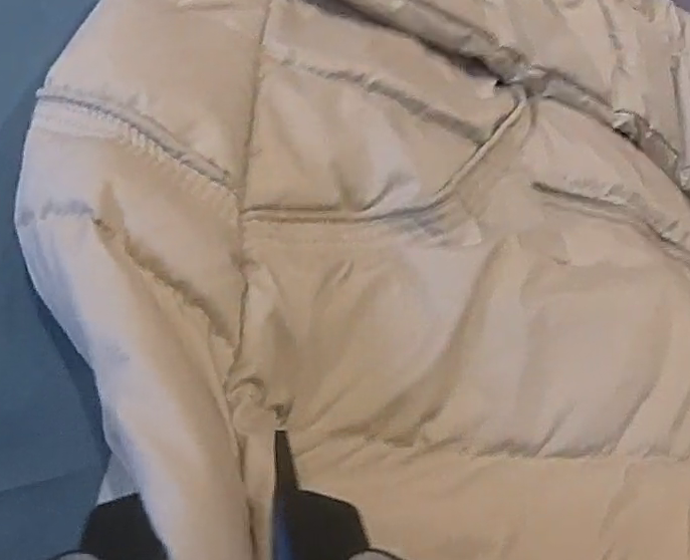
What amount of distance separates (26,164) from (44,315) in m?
0.039

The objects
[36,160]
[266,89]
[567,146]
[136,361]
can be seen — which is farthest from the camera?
[567,146]

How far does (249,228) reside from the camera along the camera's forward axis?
0.479 ft

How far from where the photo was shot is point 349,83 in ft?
0.612

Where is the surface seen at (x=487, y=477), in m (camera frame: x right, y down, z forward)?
(0.038, 0.049, 0.150)

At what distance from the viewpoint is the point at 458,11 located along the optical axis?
0.230 meters

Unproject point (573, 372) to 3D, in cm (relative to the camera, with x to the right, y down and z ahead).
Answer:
(6.7, 2.6, 17.1)

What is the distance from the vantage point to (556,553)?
0.147 meters

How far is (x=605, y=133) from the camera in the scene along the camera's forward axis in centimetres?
26.0

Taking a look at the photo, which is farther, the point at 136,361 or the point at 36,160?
the point at 36,160

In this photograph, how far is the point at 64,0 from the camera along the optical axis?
18.9 cm

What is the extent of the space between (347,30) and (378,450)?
145 mm

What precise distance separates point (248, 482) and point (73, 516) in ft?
0.172

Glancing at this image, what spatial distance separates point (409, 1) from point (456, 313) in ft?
0.433

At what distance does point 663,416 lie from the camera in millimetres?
180

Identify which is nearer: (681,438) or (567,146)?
(681,438)

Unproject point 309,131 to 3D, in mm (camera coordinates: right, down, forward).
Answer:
(-9, -41, 167)

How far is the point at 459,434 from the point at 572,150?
13.8 centimetres

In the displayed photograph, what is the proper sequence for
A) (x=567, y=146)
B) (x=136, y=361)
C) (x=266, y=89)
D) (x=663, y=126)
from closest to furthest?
1. (x=136, y=361)
2. (x=266, y=89)
3. (x=567, y=146)
4. (x=663, y=126)

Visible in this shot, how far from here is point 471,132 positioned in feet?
0.678

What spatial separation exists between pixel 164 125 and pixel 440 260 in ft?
0.258

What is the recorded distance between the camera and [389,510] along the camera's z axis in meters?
0.134

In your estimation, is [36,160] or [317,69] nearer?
[36,160]
